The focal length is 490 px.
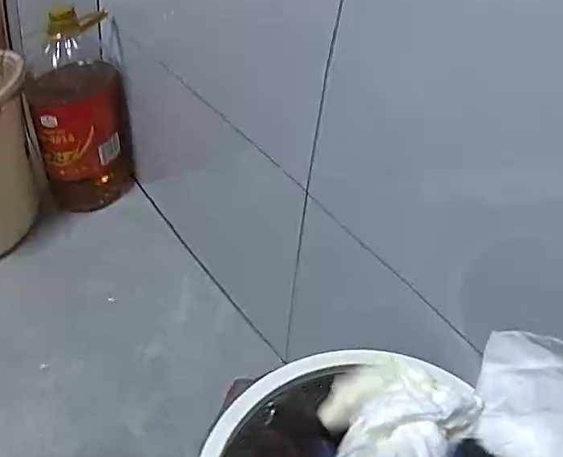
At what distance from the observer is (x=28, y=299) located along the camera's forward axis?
0.708 m

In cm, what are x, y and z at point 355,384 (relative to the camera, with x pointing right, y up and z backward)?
(5.5, -11.8, -35.6)

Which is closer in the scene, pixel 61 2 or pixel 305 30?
pixel 305 30

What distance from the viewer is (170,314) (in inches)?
27.63

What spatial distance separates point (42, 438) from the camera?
21.75 inches

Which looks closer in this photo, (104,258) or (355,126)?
(355,126)

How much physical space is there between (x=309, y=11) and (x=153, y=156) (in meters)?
0.481

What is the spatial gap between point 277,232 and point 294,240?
3.0 cm

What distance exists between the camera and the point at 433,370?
34.9 cm

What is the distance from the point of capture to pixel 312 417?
0.380 m

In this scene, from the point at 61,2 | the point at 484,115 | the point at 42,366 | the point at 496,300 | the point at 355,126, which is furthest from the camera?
the point at 61,2

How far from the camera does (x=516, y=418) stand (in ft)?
0.498

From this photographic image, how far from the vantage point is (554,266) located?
0.248 metres

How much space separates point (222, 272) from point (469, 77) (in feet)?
1.674

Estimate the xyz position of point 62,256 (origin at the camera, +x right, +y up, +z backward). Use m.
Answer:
(-0.370, -0.030, -0.772)

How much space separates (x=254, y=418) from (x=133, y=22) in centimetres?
56.4

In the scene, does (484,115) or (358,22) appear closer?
(484,115)

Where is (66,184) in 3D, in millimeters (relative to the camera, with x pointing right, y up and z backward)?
(-374, 88, -799)

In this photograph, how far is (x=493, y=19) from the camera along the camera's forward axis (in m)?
0.225

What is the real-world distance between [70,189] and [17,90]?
0.215 metres

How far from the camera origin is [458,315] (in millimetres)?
335

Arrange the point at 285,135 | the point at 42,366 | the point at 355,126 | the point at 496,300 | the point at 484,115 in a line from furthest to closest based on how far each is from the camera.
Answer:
1. the point at 42,366
2. the point at 285,135
3. the point at 355,126
4. the point at 496,300
5. the point at 484,115

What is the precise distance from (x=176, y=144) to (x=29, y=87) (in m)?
0.294
